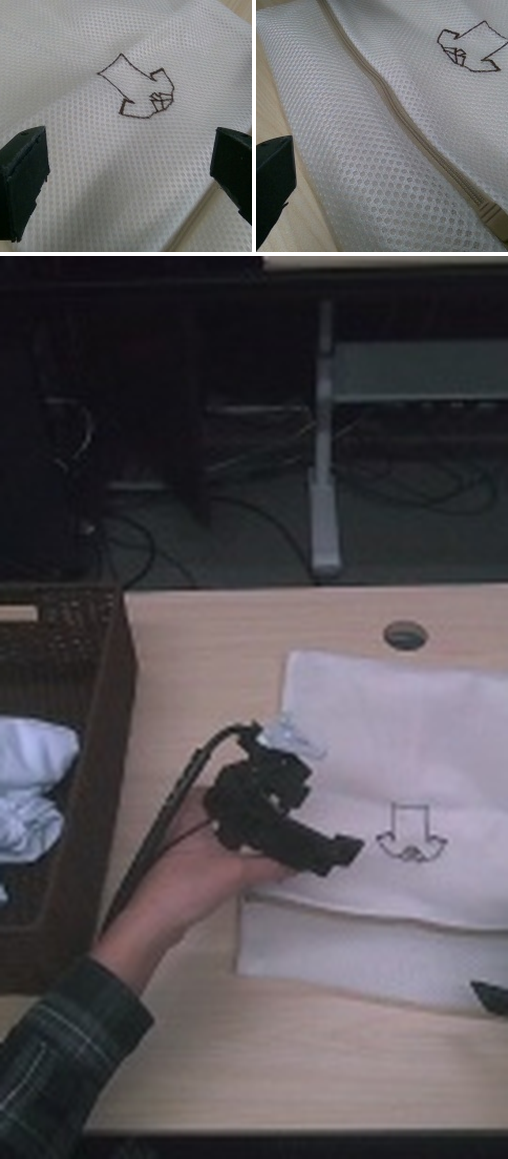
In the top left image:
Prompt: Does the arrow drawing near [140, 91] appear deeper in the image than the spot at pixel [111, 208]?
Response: Yes

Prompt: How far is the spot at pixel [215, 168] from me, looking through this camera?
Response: Around 0.099 m

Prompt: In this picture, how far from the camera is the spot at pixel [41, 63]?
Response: Around 0.189 m

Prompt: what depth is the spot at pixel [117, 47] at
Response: Around 0.214 m

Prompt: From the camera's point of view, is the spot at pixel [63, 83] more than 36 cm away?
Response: No

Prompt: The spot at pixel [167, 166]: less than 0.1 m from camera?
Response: No

